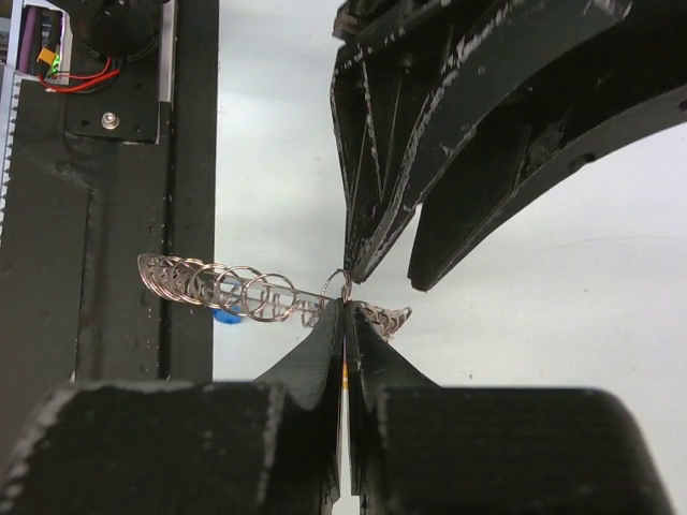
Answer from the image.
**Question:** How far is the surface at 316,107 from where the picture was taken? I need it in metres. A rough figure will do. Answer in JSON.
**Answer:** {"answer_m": 0.43}

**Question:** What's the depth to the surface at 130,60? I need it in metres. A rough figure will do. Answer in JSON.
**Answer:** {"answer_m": 0.37}

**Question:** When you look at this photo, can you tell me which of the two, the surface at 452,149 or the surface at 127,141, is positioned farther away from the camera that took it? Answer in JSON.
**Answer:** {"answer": "surface at 127,141"}

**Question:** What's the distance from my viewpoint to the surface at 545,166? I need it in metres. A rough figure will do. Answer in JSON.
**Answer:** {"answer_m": 0.13}

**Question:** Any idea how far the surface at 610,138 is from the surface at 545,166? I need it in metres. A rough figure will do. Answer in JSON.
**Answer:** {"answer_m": 0.02}

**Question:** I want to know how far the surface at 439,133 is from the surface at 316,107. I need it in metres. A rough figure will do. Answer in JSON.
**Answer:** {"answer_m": 0.34}

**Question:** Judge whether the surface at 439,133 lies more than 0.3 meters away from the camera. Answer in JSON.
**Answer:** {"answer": false}

